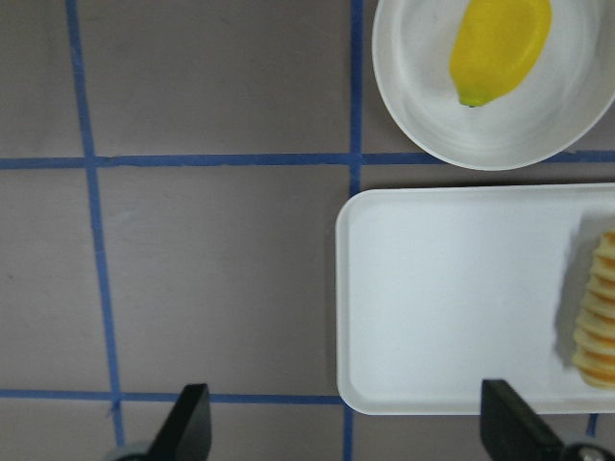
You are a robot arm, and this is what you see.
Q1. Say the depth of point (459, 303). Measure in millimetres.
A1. Approximately 415 millimetres.

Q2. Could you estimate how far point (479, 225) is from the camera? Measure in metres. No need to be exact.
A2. Approximately 0.40 metres.

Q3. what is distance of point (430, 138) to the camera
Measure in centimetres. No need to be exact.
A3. Approximately 37 centimetres.

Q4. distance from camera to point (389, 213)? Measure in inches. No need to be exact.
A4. Approximately 16 inches.

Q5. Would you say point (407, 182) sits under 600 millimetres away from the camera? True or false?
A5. True.

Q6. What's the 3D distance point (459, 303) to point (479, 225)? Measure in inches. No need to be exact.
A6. Approximately 3 inches.

